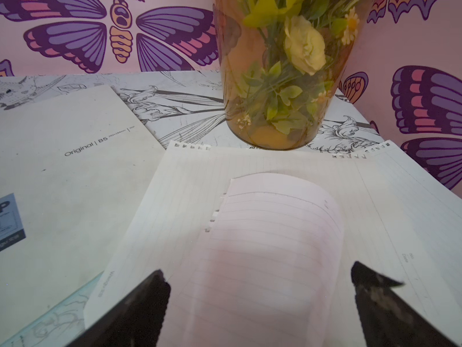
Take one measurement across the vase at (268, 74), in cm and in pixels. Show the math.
Physical span ~ 13.2 cm
Endpoints: (221, 74), (341, 74)
Apparent span = 341 - 221 = 120 px
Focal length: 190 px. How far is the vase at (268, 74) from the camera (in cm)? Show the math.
Distance = focal length * physical span / apparent span = 190 * 13.2 / 120 = 20.9 cm
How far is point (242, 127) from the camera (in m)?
0.252
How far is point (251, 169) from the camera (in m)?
0.233
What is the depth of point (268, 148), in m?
0.255
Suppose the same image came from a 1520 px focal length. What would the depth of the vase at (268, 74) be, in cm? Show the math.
Distance = focal length * physical span / apparent span = 1520 * 13.2 / 120 = 167.2 cm
